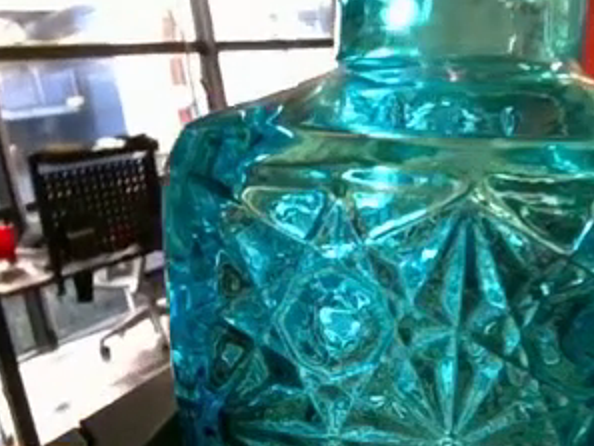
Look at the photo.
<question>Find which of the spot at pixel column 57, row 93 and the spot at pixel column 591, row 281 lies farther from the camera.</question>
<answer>The spot at pixel column 57, row 93.</answer>
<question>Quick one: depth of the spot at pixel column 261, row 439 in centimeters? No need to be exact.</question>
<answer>Roughly 7 cm.</answer>
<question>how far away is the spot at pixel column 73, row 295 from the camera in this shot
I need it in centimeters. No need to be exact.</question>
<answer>Roughly 376 cm.</answer>
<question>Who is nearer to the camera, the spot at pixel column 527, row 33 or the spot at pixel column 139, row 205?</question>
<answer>The spot at pixel column 527, row 33.</answer>
